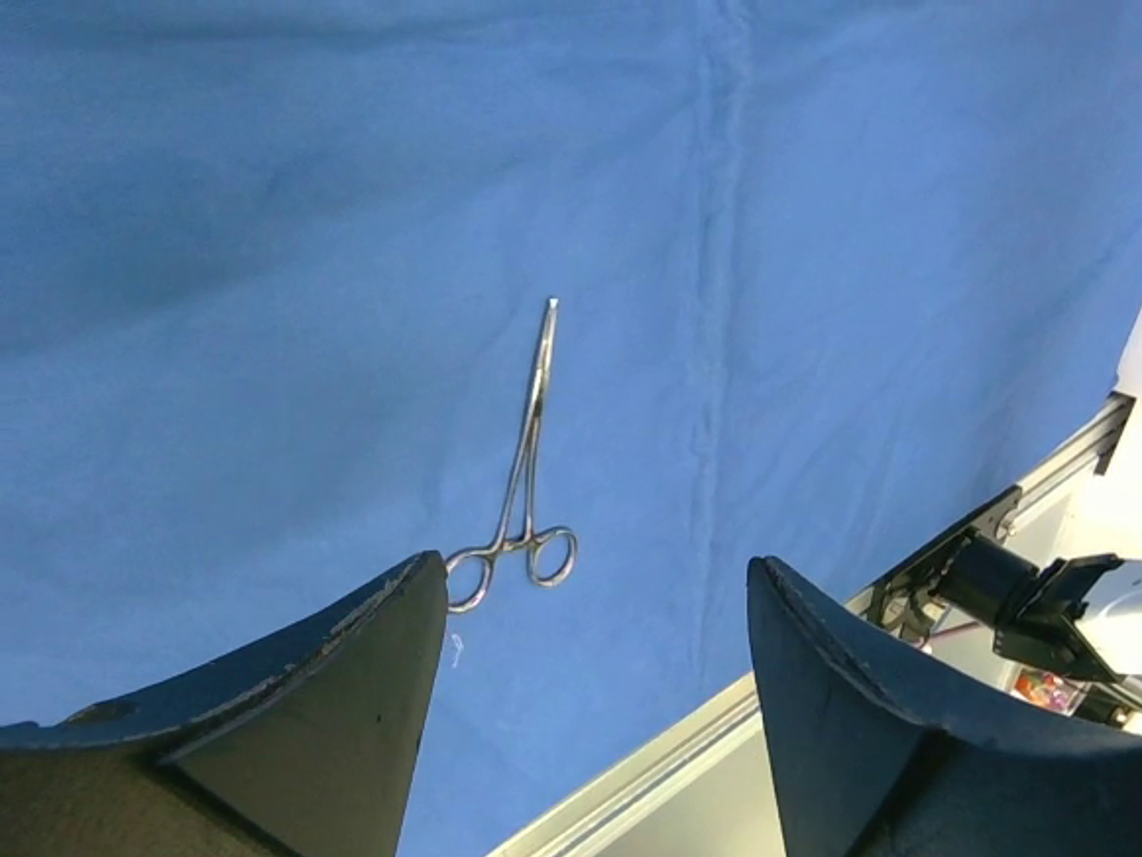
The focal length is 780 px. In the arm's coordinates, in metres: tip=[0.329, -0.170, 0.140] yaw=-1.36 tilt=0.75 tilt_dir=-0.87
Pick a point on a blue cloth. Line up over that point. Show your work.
Blue cloth: pixel (846, 240)
Where the gripper would land: (353, 368)
Offset right in the picture ~ 0.233 m
Offset up in the picture ~ -0.001 m
Picture right, in the arm's axes = (cos(yaw), sin(yaw)) = (cos(-1.36), sin(-1.36)) = (0.209, -0.978)
Picture up, in the arm's axes = (-sin(yaw), cos(yaw)) = (0.978, 0.209)
Move = offset right * picture right + offset up * picture up = 0.233 * (0.209, -0.978) + (-0.001) * (0.978, 0.209) = (0.048, -0.228) m
Goal = tip + move = (0.329, -0.170) + (0.048, -0.228) = (0.377, -0.398) m
Length of the move = sqrt(0.048**2 + (-0.228)**2) = 0.233 m
Lined up before moving (within 0.02 m)? 0.233 >= 0.02, so no
